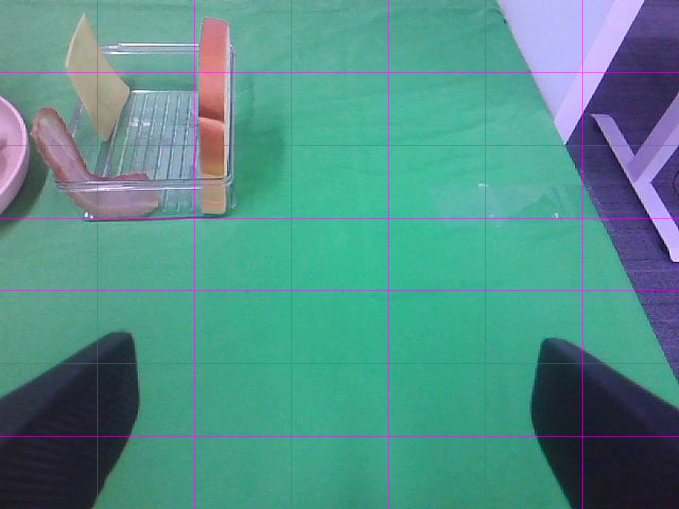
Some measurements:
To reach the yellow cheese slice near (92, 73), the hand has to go left.
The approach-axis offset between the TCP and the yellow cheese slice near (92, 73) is 39.1 cm.
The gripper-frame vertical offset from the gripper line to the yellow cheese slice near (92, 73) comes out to 3.7 cm up.
